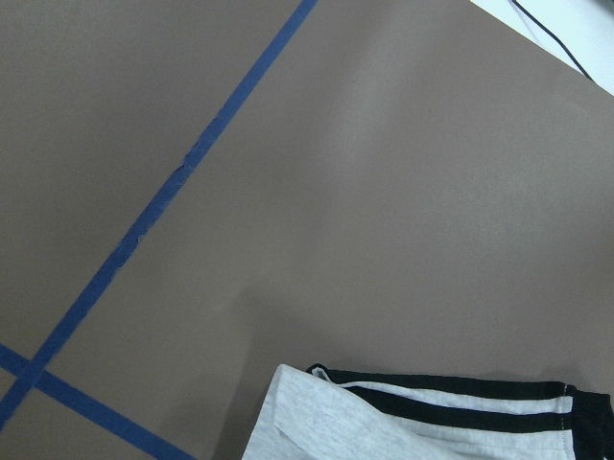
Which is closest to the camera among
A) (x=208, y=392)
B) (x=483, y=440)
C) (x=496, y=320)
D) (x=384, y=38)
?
(x=208, y=392)

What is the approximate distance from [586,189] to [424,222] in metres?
0.144

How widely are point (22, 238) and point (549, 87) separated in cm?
40.1

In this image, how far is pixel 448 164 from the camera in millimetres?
330

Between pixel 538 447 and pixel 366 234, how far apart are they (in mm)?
177

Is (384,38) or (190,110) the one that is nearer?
(190,110)

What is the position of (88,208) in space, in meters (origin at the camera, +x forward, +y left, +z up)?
(0.271, 0.133, 0.015)

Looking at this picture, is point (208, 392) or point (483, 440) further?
point (483, 440)

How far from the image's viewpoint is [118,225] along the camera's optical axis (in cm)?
27.2

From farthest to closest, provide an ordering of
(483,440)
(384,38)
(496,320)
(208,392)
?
(384,38) > (496,320) > (483,440) > (208,392)

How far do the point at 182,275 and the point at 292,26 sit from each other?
0.200m

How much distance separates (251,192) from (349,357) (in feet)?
0.406

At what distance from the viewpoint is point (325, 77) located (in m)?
0.327

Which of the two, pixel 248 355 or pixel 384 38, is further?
pixel 384 38

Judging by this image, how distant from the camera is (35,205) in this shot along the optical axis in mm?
265

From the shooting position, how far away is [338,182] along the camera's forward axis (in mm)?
308

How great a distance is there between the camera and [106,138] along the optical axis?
0.283 meters

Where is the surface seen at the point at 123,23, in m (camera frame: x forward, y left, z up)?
(0.305, 0.126, 0.144)

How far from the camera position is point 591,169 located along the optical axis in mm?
355

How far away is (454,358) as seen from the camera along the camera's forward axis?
29.3 centimetres

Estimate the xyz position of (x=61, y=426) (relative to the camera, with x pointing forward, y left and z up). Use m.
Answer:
(0.240, 0.132, -0.105)

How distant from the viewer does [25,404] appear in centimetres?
23.9

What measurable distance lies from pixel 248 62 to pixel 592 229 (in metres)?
0.286
